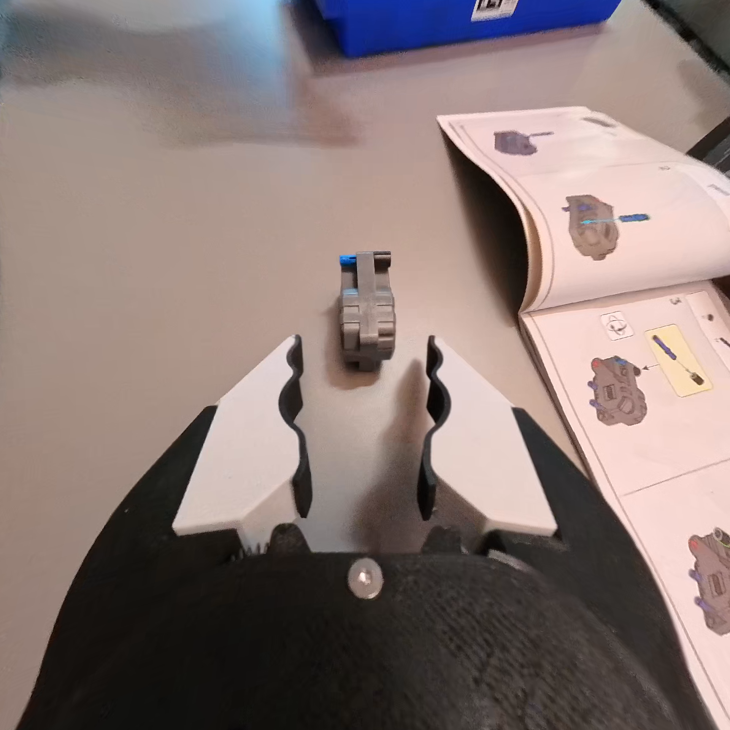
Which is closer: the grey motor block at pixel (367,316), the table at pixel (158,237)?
the grey motor block

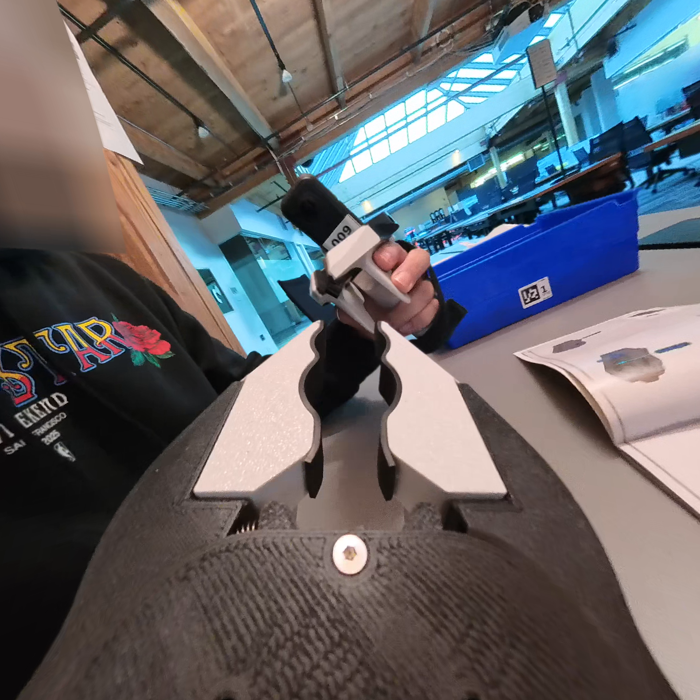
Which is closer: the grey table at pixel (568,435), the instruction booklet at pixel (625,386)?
the instruction booklet

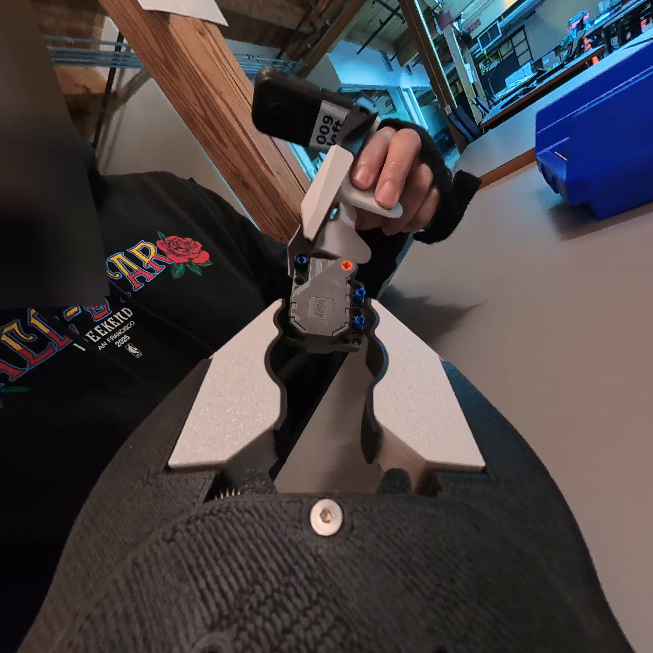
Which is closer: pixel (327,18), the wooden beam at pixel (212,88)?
the wooden beam at pixel (212,88)

